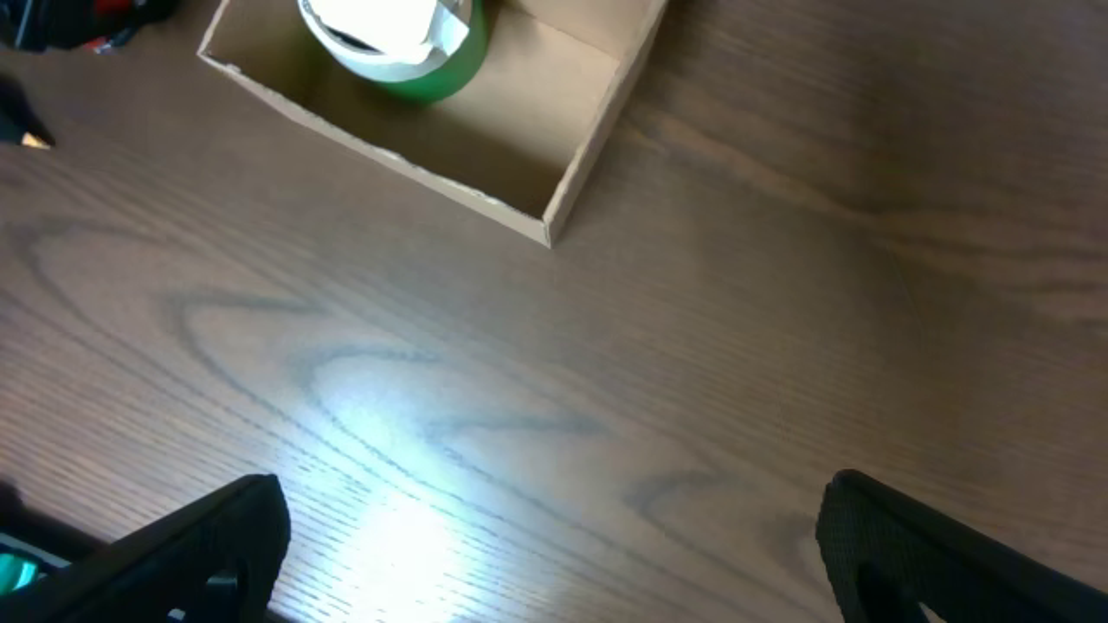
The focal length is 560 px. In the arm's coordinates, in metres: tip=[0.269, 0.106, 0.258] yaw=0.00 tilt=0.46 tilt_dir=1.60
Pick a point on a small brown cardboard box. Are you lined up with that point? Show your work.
Small brown cardboard box: pixel (502, 146)
Where the gripper would land: (555, 375)
Error right in the image ≈ -0.036 m
Error up in the image ≈ 0.149 m
Image right, in the arm's axes = (cos(yaw), sin(yaw)) = (cos(0.00), sin(0.00)) = (1.000, 0.000)
Image up, in the arm's axes = (-sin(yaw), cos(yaw)) = (0.000, 1.000)
Move = error right · image right + error up · image up = -0.036 · (1.000, 0.000) + 0.149 · (0.000, 1.000) = (-0.036, 0.149) m
Goal = tip + move = (0.269, 0.106) + (-0.036, 0.149) = (0.233, 0.255) m
Length of the move = √((-0.036)² + 0.149²) = 0.153 m
Lined up (within 0.02 m)? 0.153 ≥ 0.02, so no
